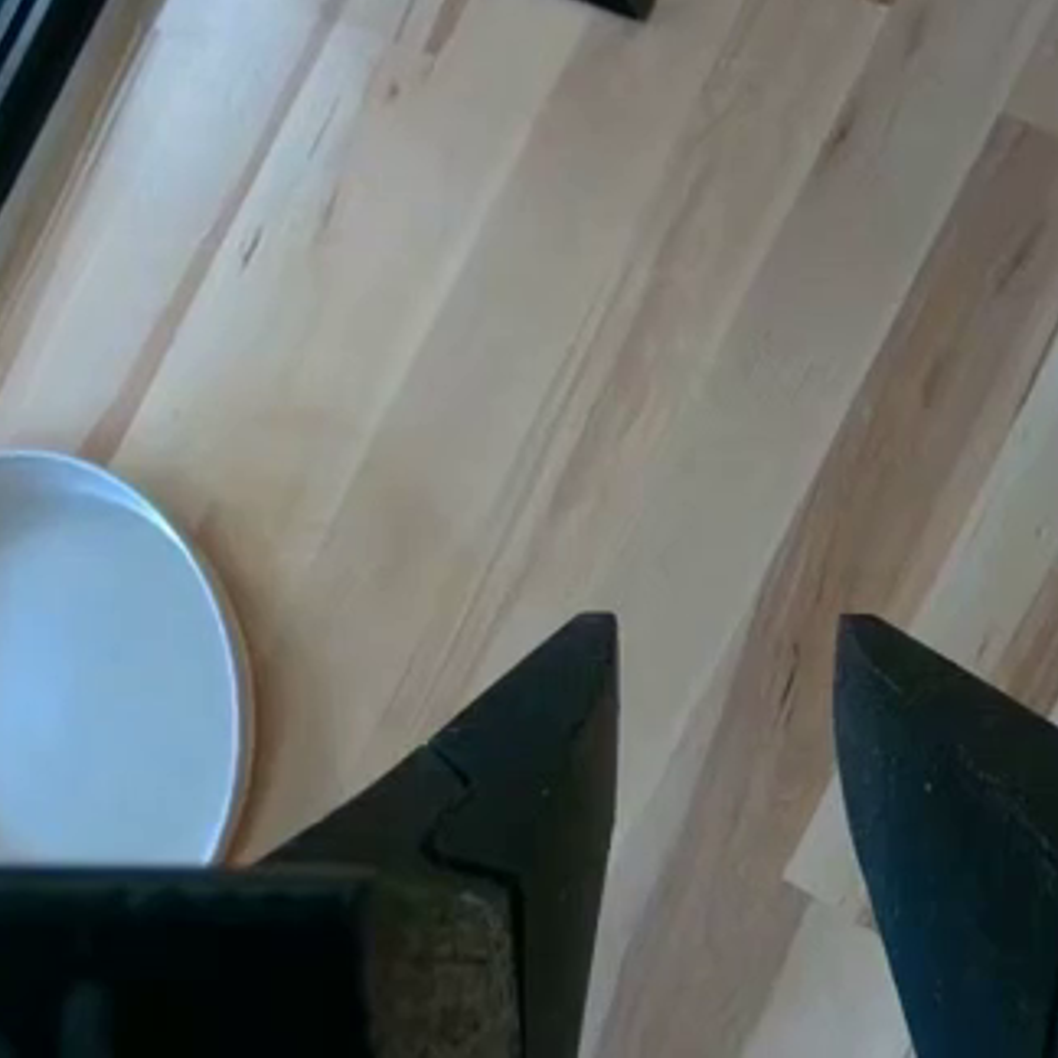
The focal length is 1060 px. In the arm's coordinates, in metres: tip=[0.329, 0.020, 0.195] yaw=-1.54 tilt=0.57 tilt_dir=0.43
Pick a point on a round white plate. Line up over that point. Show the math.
Round white plate: at (17, 703)
Spot straight below the gripper: (852, 664)
Error right in the image ≈ -0.288 m
Error up in the image ≈ -0.014 m
Image right, in the arm's axes = (cos(yaw), sin(yaw)) = (cos(-1.54), sin(-1.54)) = (0.031, -1.000)
Image up, in the arm's axes = (-sin(yaw), cos(yaw)) = (1.000, 0.031)
Move = error right × image right + error up × image up = -0.288 × (0.031, -1.000) + (-0.014) × (1.000, 0.031) = (-0.023, 0.288) m
Target = tip + move = (0.329, 0.020) + (-0.023, 0.288) = (0.306, 0.308) m
Length of the move = √((-0.023)² + 0.288²) = 0.289 m
Lined up before moving (within 0.02 m)? 0.289 ≥ 0.02, so no
